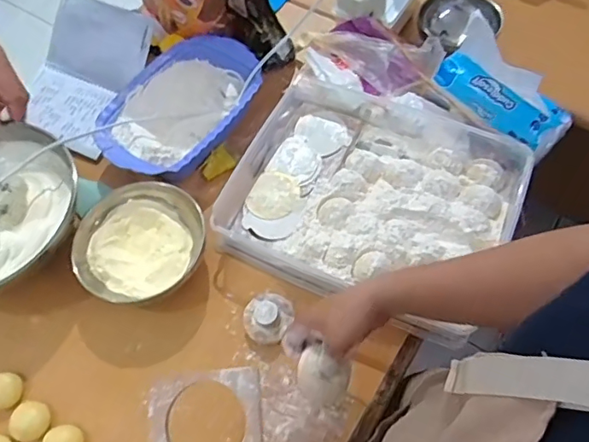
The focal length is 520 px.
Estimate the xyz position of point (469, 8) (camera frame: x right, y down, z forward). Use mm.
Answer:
(286, -347, 851)

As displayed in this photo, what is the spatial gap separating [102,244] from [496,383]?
1.842 ft

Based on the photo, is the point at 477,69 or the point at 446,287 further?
the point at 477,69

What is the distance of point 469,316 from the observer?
1.596 ft

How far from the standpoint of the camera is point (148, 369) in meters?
0.649

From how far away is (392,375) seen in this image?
24.96 inches

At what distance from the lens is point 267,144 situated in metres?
0.763

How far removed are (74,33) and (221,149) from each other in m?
0.330

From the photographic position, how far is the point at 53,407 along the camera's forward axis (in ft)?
2.092

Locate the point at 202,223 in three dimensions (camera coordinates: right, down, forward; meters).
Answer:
(-0.125, 0.004, 0.714)

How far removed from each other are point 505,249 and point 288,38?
534 millimetres

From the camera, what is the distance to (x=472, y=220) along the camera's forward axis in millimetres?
673

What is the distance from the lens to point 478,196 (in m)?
0.695

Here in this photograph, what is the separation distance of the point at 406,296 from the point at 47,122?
67.1 centimetres

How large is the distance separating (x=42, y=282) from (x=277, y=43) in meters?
0.495

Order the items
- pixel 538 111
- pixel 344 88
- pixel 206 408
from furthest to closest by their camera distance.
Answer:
pixel 344 88, pixel 538 111, pixel 206 408

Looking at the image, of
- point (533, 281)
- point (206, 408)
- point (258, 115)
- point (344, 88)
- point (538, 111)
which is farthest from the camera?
point (258, 115)

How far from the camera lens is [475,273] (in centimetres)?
47.1

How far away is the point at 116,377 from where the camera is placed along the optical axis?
0.646m

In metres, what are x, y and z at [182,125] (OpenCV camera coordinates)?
(-0.167, -0.143, 0.776)

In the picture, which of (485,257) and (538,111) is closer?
(485,257)

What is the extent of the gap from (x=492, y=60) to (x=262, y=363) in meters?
0.495

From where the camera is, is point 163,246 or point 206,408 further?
point 163,246
